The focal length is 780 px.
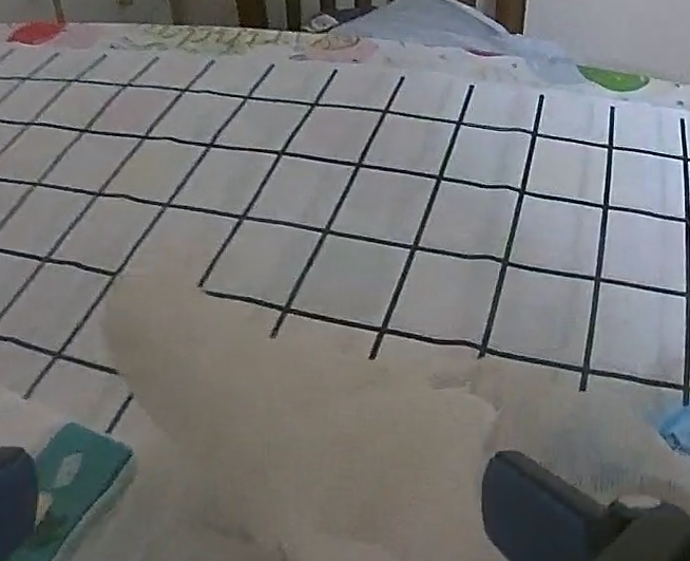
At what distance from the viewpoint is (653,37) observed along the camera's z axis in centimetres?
106.0

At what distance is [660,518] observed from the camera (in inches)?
3.48

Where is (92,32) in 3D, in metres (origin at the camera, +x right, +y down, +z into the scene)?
(-0.174, -0.175, 0.512)

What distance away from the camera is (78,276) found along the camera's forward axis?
1.073 feet

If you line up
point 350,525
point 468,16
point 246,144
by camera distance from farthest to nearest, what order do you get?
point 468,16 > point 246,144 > point 350,525

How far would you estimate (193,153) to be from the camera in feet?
1.27

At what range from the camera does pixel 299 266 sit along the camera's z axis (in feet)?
1.06

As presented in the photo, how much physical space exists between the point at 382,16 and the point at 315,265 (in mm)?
647

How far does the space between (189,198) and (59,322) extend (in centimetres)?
9.0

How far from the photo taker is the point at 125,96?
16.98 inches

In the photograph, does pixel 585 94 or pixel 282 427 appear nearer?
pixel 282 427

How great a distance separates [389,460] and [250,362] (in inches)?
1.66

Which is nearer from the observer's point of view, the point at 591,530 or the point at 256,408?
the point at 591,530

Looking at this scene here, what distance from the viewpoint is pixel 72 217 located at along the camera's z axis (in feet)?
1.17

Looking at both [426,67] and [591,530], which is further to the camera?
[426,67]

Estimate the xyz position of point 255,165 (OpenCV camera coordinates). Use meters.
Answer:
(-0.043, -0.056, 0.378)

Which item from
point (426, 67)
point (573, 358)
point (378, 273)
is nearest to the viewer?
point (573, 358)

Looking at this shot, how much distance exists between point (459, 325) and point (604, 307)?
0.06 meters

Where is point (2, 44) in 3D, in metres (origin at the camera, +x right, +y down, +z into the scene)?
(-0.240, -0.168, 0.502)

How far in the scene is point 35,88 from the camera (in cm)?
45.0

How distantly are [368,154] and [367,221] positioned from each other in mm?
49

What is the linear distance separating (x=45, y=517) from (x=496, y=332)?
17.3 cm

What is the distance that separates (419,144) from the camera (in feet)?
1.25
